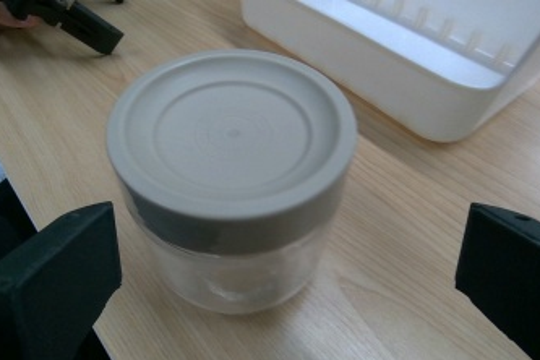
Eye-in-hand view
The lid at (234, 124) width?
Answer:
That'd be about 7.1 centimeters.
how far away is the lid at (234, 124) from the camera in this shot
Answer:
I'd say 11.8 centimeters.
